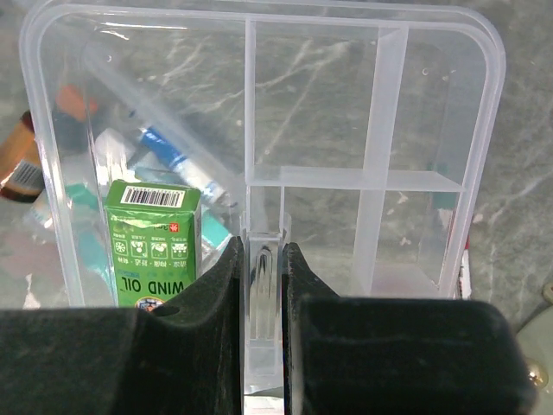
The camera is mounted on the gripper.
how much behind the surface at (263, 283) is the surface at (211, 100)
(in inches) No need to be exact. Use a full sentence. Measured from the camera, the surface at (211, 100) sits behind the surface at (263, 283) by 6 inches.
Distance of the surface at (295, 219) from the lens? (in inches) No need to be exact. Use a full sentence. The distance between the lens and the surface at (295, 219) is 13 inches.
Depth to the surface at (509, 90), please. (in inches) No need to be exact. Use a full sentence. Along the camera's viewing axis, the surface at (509, 90) is 12 inches out.
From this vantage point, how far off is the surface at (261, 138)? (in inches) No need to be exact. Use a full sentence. The estimated depth of the surface at (261, 138) from the camera is 12 inches.
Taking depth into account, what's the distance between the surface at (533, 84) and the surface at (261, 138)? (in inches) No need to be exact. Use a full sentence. Measured in 3D, the distance from the surface at (533, 84) to the surface at (261, 138) is 10 inches.
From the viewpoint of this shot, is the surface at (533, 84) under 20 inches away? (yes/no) Yes
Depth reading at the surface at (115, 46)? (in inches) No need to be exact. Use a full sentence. Relative to the camera, the surface at (115, 46) sits at a depth of 11 inches.
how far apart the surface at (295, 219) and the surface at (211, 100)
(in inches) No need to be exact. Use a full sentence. The surface at (295, 219) and the surface at (211, 100) are 5 inches apart.
